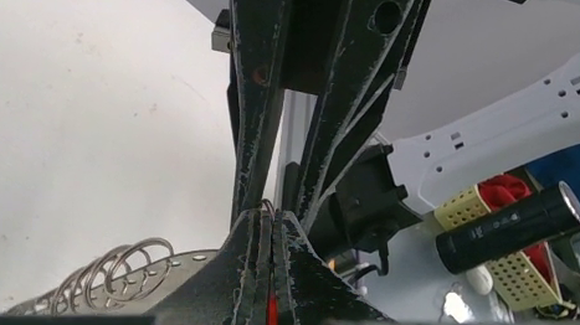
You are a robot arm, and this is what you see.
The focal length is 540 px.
<question>Find the coiled spring in the image. Is the yellow basket near (524, 290) to the right or left of it?</question>
<answer>right</answer>
<question>Would carrying the coiled spring to the black cylinder move it farther from the camera or closer to the camera?</question>
<answer>farther</answer>
<question>If a person carried the yellow basket near (524, 290) to the coiled spring, would they be moving it farther from the camera or closer to the camera?</question>
<answer>closer</answer>
<question>From what you can see, is the black cylinder too wide to fit between fingers opened to 10 centimeters? True or false?</question>
<answer>False</answer>
<question>Which is it in the photo: is the black cylinder to the left or to the right of the coiled spring?</question>
<answer>right</answer>
